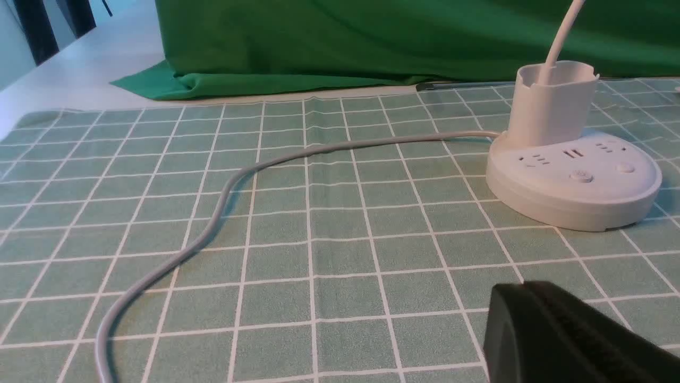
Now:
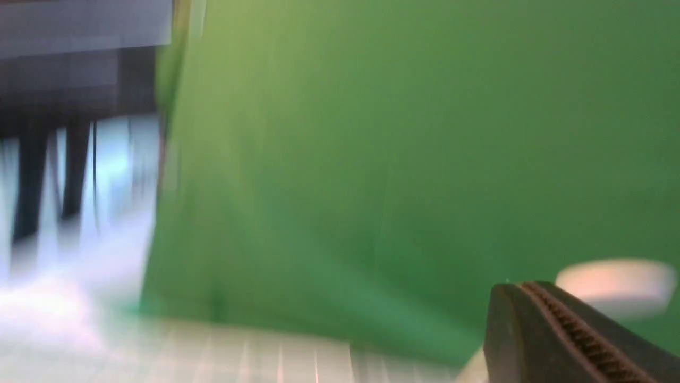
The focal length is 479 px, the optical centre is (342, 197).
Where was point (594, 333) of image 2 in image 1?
on the gripper
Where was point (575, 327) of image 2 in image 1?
on the gripper
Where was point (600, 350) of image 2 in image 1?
on the gripper
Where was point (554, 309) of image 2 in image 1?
on the gripper
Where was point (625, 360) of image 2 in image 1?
on the gripper
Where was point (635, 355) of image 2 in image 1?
on the gripper
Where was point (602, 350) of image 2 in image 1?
on the gripper
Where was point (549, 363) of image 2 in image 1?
on the gripper
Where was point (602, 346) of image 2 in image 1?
on the gripper
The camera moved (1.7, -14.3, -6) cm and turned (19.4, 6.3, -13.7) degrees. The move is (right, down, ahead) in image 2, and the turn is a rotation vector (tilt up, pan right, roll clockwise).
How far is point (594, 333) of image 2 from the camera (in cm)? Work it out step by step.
Match in image 1: it moves with the camera, so can't triangulate
Depth by eye ≈ 9.5 cm
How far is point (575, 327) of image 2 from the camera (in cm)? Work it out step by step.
Match in image 1: it moves with the camera, so can't triangulate
Depth by eye ≈ 9.6 cm
